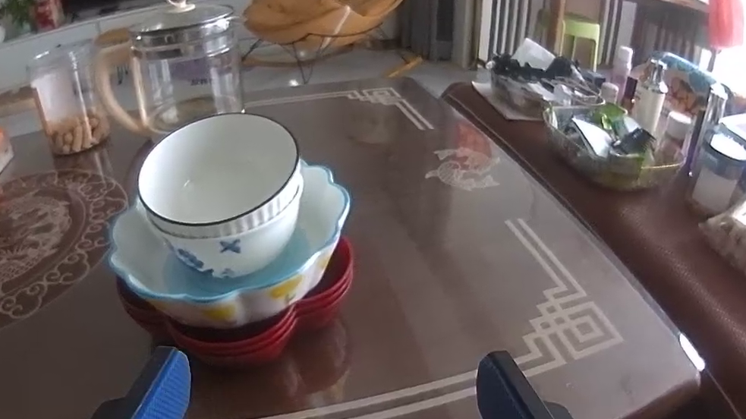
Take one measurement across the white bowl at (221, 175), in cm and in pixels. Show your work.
Physical size ≈ 11.0 cm
Edge pixels: (139, 197), (299, 157)
Size in the image = sqrt((299 - 139)^2 + (197 - 157)^2) = 165 px
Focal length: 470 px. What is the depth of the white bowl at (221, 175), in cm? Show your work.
Depth = focal length * physical size / size in the image = 470 * 11.0 / 165 = 31.3 cm
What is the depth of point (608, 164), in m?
0.584
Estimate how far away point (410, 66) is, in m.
2.371
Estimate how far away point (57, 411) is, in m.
0.285
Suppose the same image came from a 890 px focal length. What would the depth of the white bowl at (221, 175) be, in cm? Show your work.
Depth = focal length * physical size / size in the image = 890 * 11.0 / 165 = 59.3 cm
